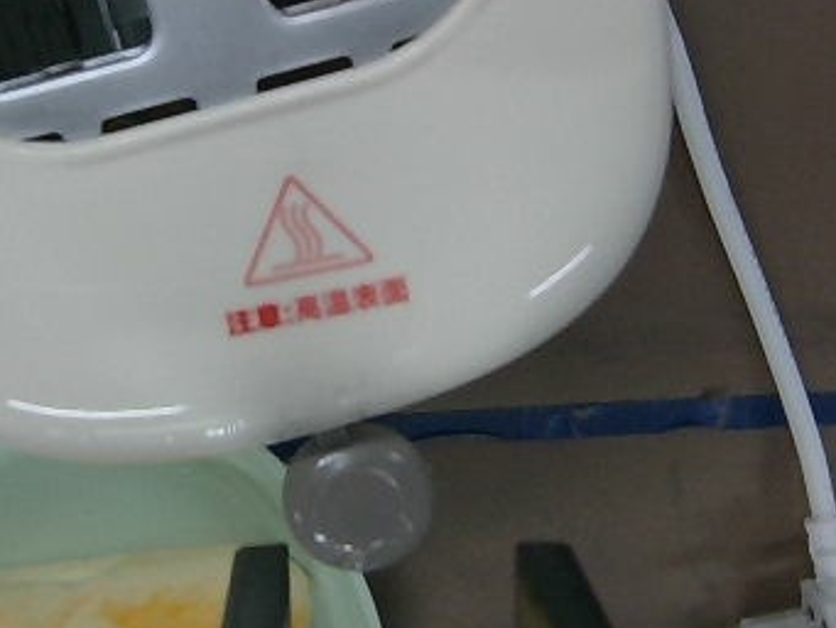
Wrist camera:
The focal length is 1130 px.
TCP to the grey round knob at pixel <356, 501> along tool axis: 22 mm
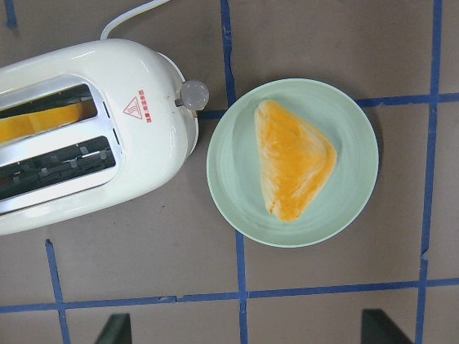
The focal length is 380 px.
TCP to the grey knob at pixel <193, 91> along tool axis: 163 mm
